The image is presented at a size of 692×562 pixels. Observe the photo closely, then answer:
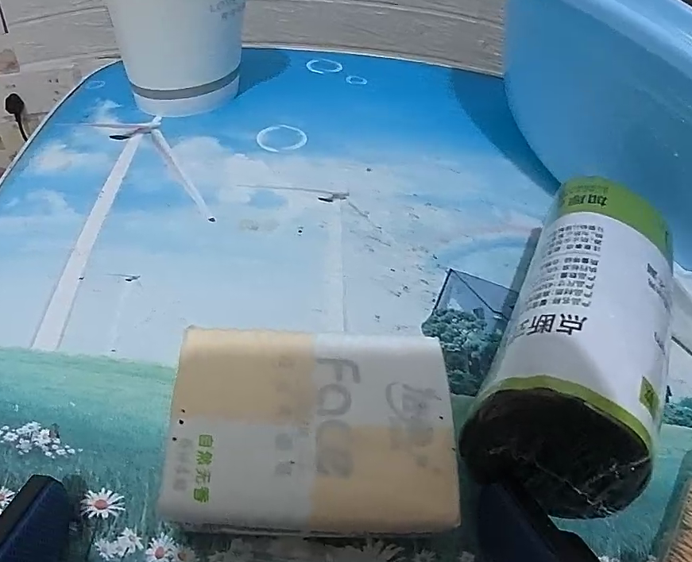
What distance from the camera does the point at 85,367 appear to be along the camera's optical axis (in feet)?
0.404

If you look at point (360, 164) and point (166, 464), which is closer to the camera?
point (166, 464)

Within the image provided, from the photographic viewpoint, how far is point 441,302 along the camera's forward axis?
0.504 feet

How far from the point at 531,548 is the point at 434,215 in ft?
0.411

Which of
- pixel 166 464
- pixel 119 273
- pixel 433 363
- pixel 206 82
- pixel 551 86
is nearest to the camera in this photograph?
pixel 166 464

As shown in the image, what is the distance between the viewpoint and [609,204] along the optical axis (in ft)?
0.423

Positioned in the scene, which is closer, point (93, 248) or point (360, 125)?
point (93, 248)

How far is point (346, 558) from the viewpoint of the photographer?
0.329 feet

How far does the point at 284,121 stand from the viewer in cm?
21.3

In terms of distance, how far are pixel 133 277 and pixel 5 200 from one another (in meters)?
0.082

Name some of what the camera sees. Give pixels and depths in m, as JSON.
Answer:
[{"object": "printed desk", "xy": [194, 245], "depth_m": 0.157}]

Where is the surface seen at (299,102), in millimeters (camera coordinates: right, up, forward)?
(-20, 87, 225)

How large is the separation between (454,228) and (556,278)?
2.58 inches

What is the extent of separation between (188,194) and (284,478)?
11.7cm

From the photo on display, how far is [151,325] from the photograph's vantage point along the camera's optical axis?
5.32 inches

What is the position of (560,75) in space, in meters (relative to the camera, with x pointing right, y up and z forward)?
(0.084, 0.080, 0.164)

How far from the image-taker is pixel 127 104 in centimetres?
21.6

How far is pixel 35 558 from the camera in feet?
0.238
